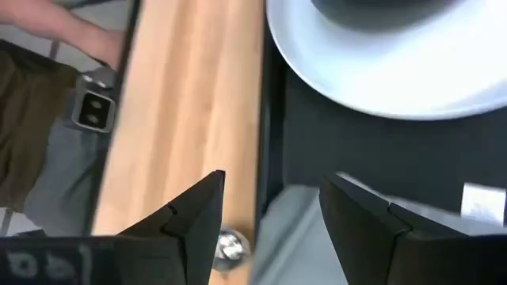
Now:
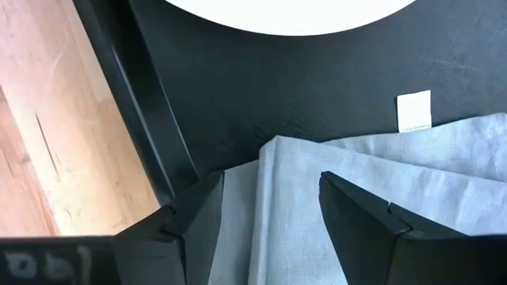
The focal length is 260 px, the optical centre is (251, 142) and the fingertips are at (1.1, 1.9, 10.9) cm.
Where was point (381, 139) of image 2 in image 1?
[435, 211]
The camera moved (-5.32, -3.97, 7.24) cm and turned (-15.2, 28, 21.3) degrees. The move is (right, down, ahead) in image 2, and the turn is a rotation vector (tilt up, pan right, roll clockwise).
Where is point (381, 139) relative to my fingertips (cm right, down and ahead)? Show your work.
Match in image 1: (435, 211)
Lens distortion: small
With the camera's turn undone = (435, 211) rotated by (15.2, -28, -21.3) degrees = (284, 98)
Parallax in x = 284 - 381 = -97 px
Pixels from centre = 284 - 251 = 33 px
Depth = (focal length * move right - pixels from centre * move ahead) / parallax = (260 * (-5.32) - 33 * 7.24) / (-97) = (-1383.2 - 238.92) / (-97) = -1622.12 / (-97) = 16.7 cm
Right of the camera = (x - centre x) * depth / focal length = (381 - 251) * 16.7 / 260 = 8.3 cm
Down from the camera = (y - centre y) * depth / focal length = (139 - 142) * 16.7 / 260 = -0.2 cm
From the fingertips = (right, down, depth) - fingertips = (8.3, -0.2, 16.7) - (1.1, 1.9, 10.9) = (7.2, -2.1, 5.8) cm
If I closed now, would that point be between the fingertips? no
